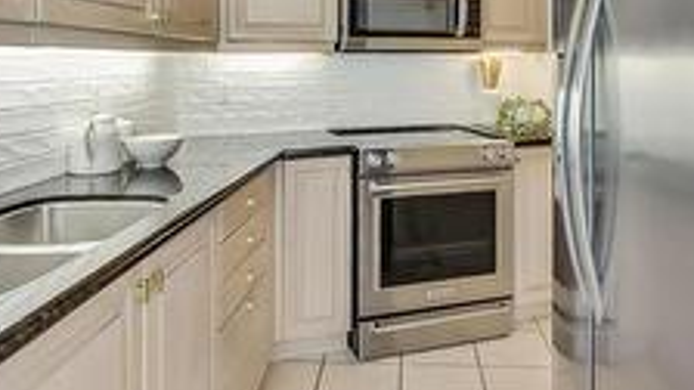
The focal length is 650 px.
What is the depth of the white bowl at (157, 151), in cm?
225.2
